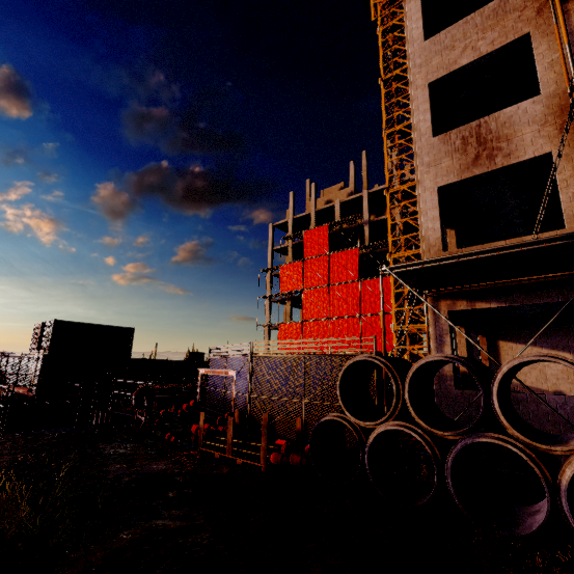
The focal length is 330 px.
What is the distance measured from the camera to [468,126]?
34.0 feet

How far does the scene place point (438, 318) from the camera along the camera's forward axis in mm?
9762

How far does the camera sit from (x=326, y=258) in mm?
40628

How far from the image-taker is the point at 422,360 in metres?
5.35

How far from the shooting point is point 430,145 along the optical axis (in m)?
11.0

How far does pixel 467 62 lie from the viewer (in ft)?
35.4

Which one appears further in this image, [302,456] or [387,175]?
[387,175]

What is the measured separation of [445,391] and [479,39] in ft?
36.4

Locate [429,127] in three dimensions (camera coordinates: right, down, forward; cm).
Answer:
(479, -535, 1121)

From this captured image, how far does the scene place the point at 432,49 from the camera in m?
11.7

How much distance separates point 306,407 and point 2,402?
1953 centimetres

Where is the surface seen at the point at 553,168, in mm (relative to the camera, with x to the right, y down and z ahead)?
(6156, -2708, 7652)

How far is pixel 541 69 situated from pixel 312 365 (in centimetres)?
1043

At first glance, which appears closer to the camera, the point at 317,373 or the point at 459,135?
the point at 317,373

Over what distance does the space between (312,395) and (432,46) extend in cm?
1256

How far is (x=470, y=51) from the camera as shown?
1080 cm

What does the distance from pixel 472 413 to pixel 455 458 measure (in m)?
4.92

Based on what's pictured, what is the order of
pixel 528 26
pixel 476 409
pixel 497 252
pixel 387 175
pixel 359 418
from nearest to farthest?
pixel 359 418 → pixel 497 252 → pixel 476 409 → pixel 528 26 → pixel 387 175

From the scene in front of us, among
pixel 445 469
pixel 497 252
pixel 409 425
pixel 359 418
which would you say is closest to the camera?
pixel 445 469

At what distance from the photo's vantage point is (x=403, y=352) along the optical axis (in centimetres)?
3219

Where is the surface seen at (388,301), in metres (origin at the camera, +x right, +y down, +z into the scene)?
(10.51, 1.61, 34.25)

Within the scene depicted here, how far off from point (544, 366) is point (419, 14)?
1499 centimetres
